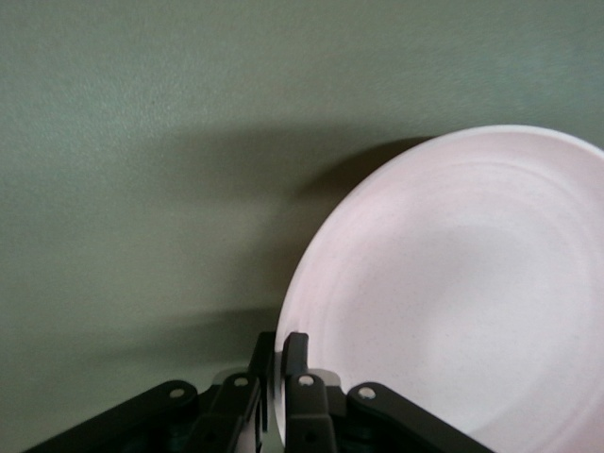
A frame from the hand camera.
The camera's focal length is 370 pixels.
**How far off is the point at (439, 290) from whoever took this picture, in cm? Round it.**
17 cm

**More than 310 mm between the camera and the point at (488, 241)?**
Nope

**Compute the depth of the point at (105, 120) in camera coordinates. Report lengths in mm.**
135 mm

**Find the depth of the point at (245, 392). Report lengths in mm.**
113 mm

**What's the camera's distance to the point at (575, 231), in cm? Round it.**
16 cm

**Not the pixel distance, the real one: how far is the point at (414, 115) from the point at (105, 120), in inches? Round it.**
5 in

